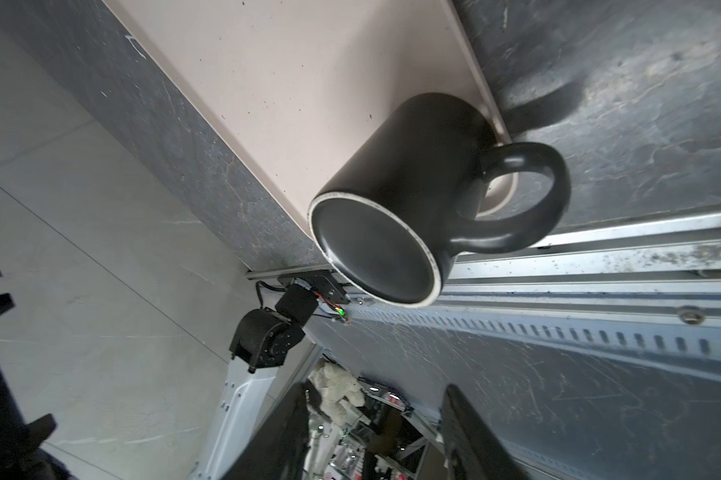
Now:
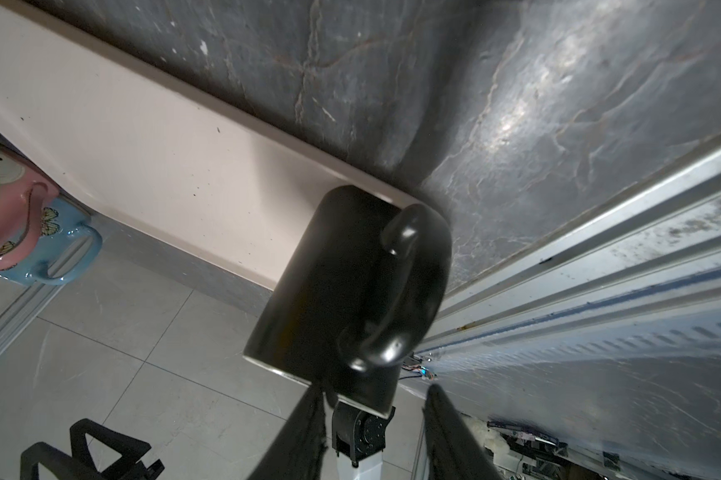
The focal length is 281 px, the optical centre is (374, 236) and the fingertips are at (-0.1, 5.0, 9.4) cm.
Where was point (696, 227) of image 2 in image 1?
[670, 259]
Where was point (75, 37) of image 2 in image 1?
out of view
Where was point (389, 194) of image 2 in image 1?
[502, 126]
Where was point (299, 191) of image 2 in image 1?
[394, 71]
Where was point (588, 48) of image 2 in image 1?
out of view
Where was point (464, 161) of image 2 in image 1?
[575, 132]
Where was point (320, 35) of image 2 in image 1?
out of view
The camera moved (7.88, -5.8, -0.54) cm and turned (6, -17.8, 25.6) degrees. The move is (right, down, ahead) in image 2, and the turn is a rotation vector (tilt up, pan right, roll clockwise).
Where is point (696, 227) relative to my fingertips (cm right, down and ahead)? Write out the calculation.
Match in image 1: (670, 259)
Lens distortion: small
With the camera's turn undone = (670, 259) rotated by (-6, 17.8, -25.6) degrees = (918, 80)
Shift in x = 918 - 696 = 222 px
Pixels from centre = 918 - 374 = 544 px
Depth = (focal length × move right - pixels from centre × move ahead) / shift = (281 × 7.88 - 544 × (-0.54)) / 222 = (2214.28 - (-293.76)) / 222 = 2508.04 / 222 = 11.3 cm
Right of the camera = (x - centre x) × depth / focal length = (696 - 374) × 11.3 / 281 = 12.9 cm
Down from the camera = (y - centre y) × depth / focal length = (227 - 236) × 11.3 / 281 = -0.4 cm
From the fingertips = (right, down, depth) - fingertips = (12.9, -0.4, 11.3) - (-0.1, 5.0, 9.4) = (13.0, -5.4, 1.9) cm
If I closed now, would that point be between the fingertips? no
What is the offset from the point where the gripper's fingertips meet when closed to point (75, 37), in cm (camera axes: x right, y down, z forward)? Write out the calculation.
Match in image 1: out of view, so can't triangulate
Estimated depth ≈ 13.1 cm
Right of the camera ≈ -14.0 cm
Down from the camera ≈ -8.8 cm
From the fingertips = (right, down, depth) - fingertips = (-14.0, -8.8, 13.1) - (-0.1, 5.0, 9.4) = (-13.9, -13.8, 3.7) cm
If I closed now, would that point be between the fingertips? no
